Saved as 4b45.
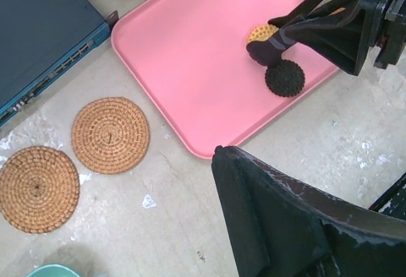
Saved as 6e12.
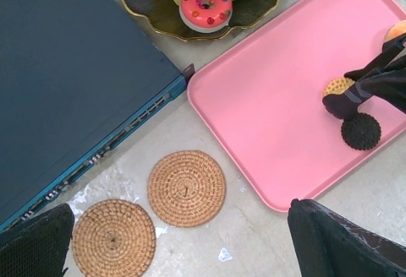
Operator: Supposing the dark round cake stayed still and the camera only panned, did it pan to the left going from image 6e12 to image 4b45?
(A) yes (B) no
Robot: B
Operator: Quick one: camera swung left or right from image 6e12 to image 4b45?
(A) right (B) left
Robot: A
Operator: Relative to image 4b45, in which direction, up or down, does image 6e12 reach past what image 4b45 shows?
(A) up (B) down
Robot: A
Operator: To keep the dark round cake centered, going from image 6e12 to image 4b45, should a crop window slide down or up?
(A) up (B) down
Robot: A
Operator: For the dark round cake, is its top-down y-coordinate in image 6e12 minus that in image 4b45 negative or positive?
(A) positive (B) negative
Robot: A
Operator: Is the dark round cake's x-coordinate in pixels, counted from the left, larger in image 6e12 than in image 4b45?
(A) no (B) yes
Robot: B
